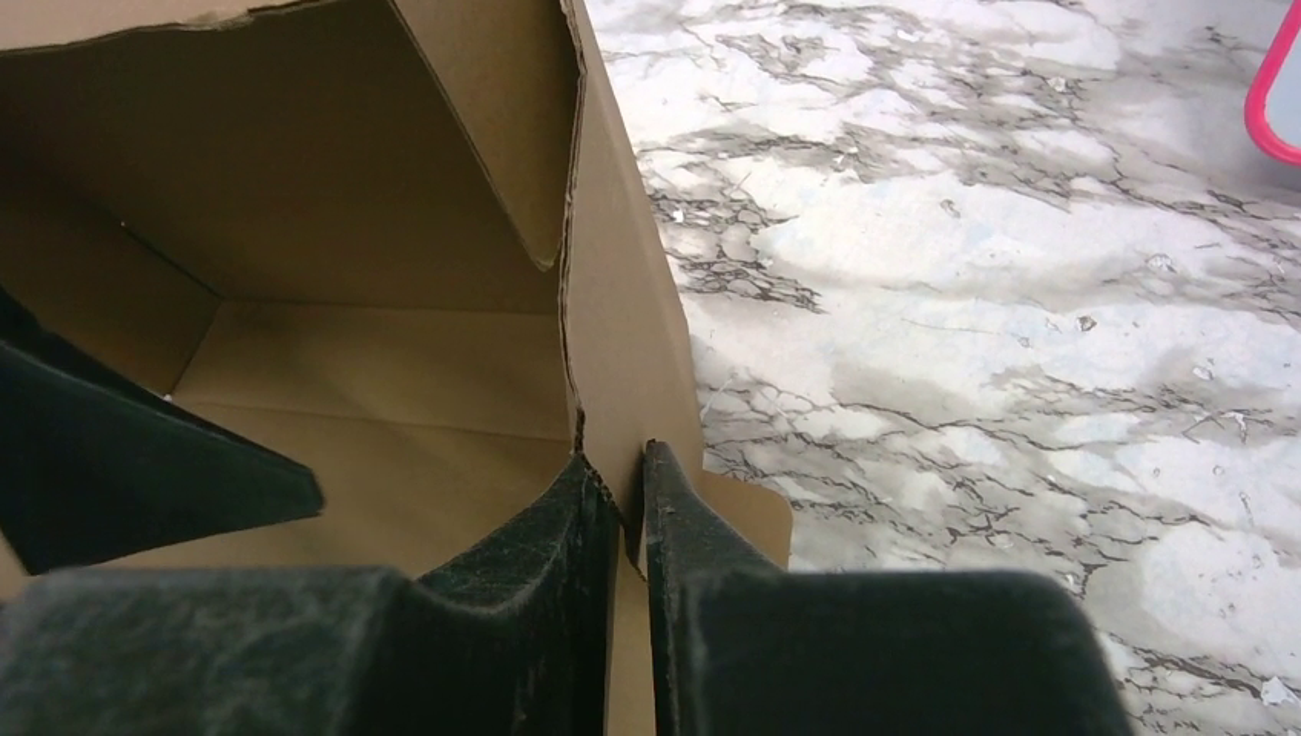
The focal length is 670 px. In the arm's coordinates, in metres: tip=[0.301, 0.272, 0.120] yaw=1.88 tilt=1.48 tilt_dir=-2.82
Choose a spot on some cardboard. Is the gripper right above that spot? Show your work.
Cardboard: pixel (327, 226)
Spot straight below the gripper: (631, 456)
Gap right in the image ~ -0.131 m
Gap up in the image ~ 0.130 m
Image right, in the arm's axes = (cos(yaw), sin(yaw)) = (cos(1.88), sin(1.88)) = (-0.304, 0.953)
Image up, in the arm's axes = (-sin(yaw), cos(yaw)) = (-0.953, -0.304)
Move = gap right * image right + gap up * image up = -0.131 * (-0.304, 0.953) + 0.130 * (-0.953, -0.304) = (-0.084, -0.164) m
Target = tip + move = (0.301, 0.272) + (-0.084, -0.164) = (0.217, 0.108) m
Length of the move = sqrt((-0.084)**2 + (-0.164)**2) = 0.184 m
Lined up (within 0.02 m)? 0.184 >= 0.02, so no
